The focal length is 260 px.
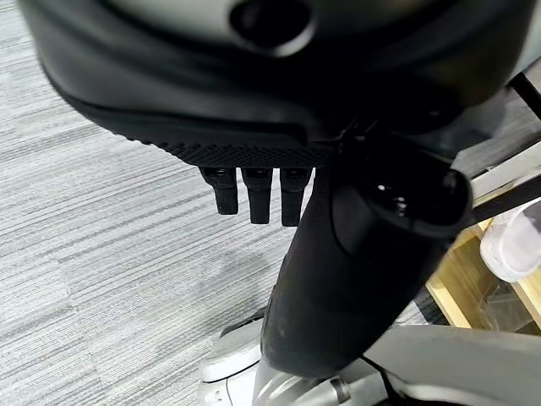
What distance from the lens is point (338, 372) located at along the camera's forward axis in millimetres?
107

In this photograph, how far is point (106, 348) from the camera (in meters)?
0.497

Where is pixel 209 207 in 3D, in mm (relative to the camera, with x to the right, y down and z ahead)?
(-174, -12, 607)

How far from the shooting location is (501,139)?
0.828 m

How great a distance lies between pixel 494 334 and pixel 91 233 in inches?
26.40

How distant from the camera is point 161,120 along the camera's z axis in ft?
0.197

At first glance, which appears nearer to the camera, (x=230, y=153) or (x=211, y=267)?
(x=230, y=153)

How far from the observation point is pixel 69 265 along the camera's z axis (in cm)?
52.5

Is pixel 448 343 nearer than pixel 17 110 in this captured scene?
Yes

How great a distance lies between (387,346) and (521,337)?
0.053m

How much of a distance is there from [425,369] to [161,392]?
573 millimetres

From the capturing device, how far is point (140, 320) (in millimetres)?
520

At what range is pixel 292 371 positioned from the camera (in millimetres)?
107

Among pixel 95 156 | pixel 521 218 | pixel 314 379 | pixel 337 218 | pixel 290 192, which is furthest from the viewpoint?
pixel 95 156

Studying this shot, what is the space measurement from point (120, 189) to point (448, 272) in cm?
76.3

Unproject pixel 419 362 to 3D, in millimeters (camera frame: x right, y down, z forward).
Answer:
(50, 55, 94)

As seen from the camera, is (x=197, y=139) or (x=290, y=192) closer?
(x=197, y=139)

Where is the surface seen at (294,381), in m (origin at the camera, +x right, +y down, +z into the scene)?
(0.006, 0.088, 0.133)

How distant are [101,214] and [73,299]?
177 millimetres

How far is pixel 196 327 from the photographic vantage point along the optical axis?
0.533 meters

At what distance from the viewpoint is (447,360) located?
6.5 centimetres

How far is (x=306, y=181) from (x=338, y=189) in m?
0.076

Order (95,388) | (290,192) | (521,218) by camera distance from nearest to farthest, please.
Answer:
(290,192) < (521,218) < (95,388)
